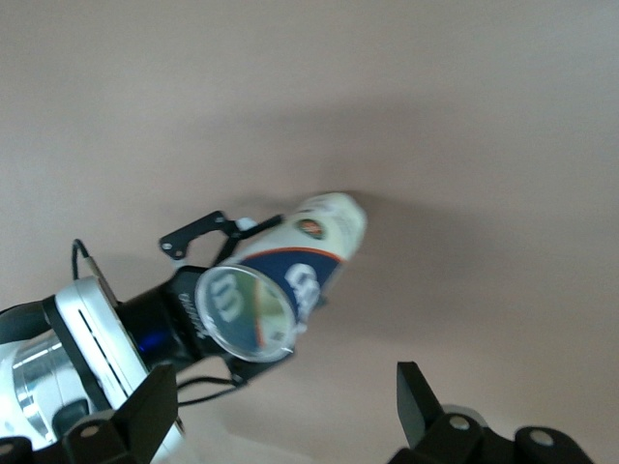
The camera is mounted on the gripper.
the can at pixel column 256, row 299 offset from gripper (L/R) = left by 0.028 meters
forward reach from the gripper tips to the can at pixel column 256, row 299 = 0.110 meters
